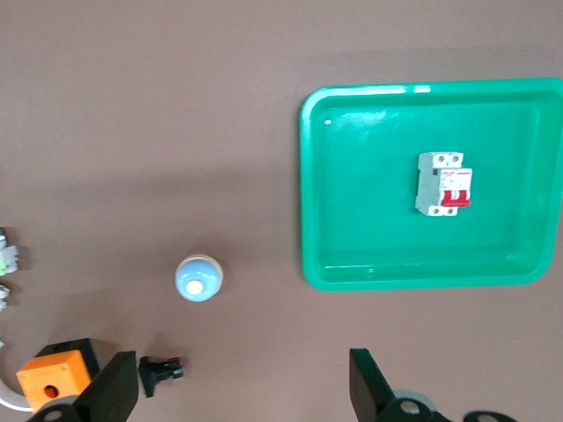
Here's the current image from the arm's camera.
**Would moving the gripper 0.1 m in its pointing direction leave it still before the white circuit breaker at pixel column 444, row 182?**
yes

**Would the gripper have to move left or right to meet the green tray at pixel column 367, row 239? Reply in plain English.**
From the hand's current position, the green tray at pixel column 367, row 239 is to the right.

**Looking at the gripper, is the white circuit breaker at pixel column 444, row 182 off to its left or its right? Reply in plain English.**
In the photo, the white circuit breaker at pixel column 444, row 182 is found to the right of the gripper.

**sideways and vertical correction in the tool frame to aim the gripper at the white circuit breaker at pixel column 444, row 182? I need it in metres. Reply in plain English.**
The sideways and vertical offset from the gripper's axis to the white circuit breaker at pixel column 444, row 182 is 0.219 m right and 0.080 m up.

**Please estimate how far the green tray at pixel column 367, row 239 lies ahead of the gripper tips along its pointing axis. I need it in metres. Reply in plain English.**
Along where the gripper points, the separation between its tips and the green tray at pixel column 367, row 239 is 0.338 m.

